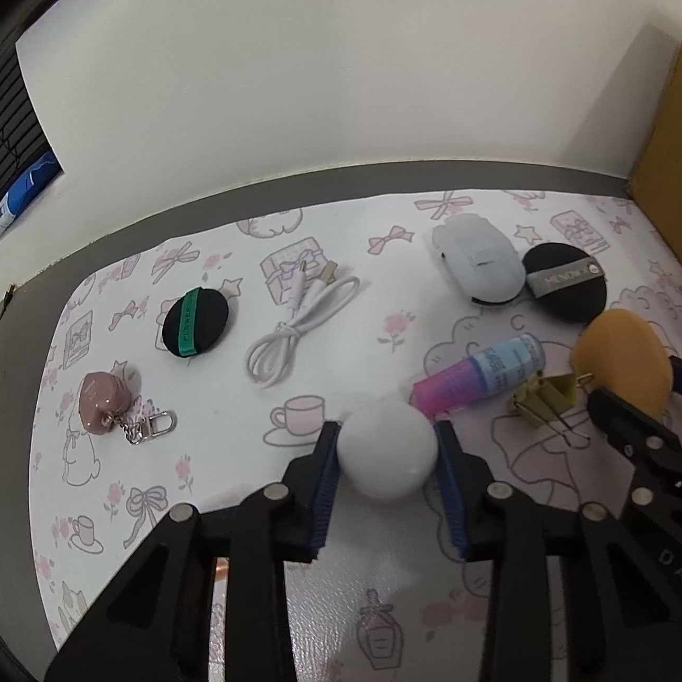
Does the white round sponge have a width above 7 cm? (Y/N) N
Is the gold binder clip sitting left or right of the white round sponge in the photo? Right
